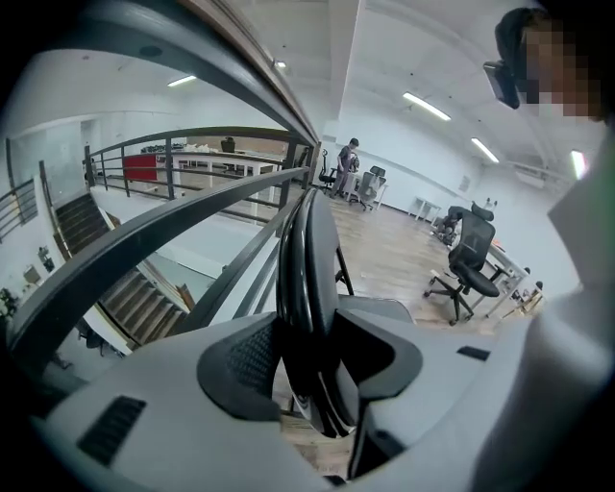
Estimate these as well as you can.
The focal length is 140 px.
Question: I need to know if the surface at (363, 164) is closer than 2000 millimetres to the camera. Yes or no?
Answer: No

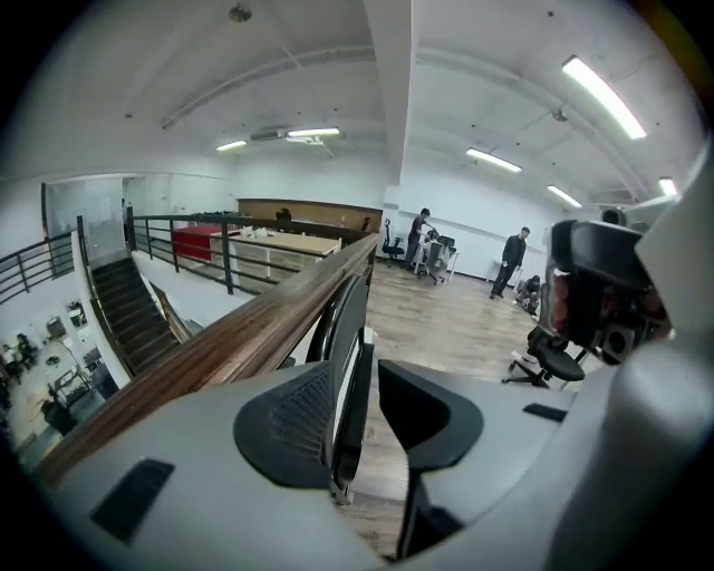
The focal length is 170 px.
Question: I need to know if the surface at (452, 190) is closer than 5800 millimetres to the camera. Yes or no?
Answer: Yes

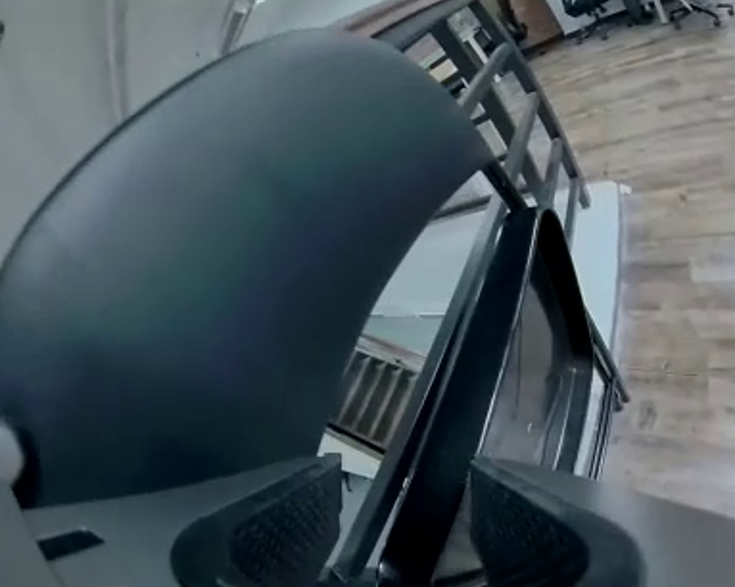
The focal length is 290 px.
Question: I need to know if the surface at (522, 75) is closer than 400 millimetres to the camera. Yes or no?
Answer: No

